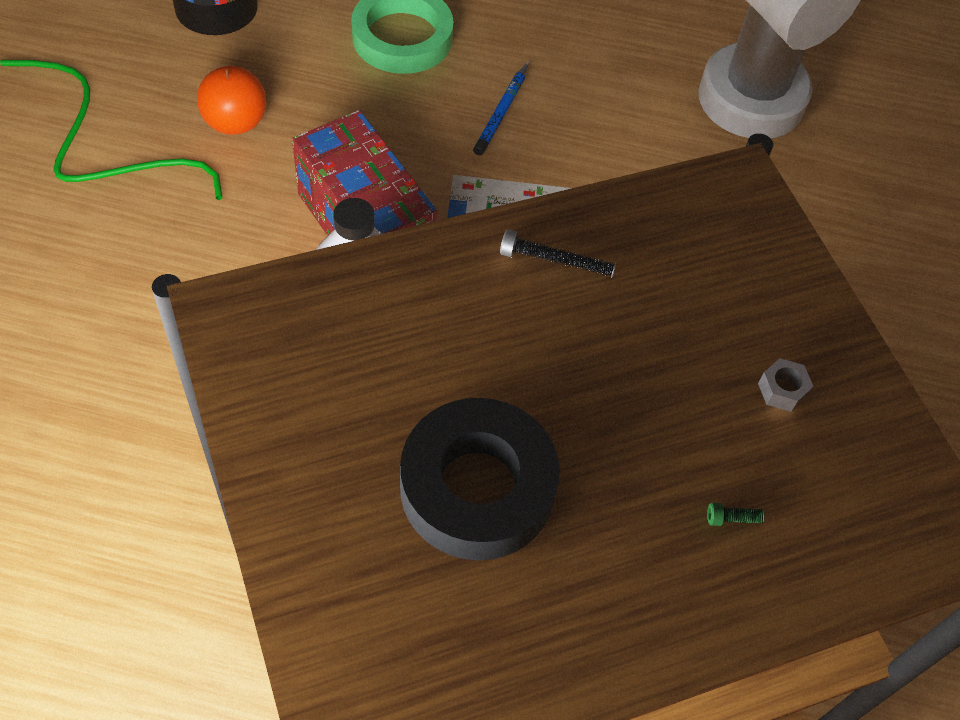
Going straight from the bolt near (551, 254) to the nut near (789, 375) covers 121 millimeters.
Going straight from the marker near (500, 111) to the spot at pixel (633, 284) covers 661 millimeters.
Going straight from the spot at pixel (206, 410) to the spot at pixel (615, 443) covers 176 millimeters.
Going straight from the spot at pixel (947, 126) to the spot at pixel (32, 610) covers 1001 millimeters.
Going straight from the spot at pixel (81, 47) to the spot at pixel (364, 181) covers 394 millimeters.
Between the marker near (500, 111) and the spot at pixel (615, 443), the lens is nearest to the spot at pixel (615, 443).
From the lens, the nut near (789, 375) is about 507 millimeters away.
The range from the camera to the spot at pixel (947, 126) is 1199 millimeters.
